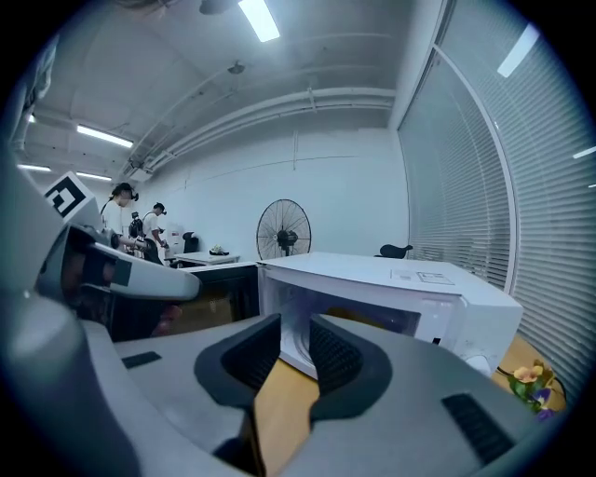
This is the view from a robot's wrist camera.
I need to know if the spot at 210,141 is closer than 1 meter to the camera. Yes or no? no
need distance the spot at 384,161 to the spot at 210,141 2.69 meters
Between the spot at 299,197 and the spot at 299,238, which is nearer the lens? The spot at 299,238.
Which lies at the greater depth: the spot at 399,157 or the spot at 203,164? Probably the spot at 203,164.
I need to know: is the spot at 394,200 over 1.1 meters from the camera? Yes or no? yes
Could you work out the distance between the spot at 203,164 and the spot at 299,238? About 2.58 meters, straight-line.
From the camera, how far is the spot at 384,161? Somewhere near 1.47 meters.
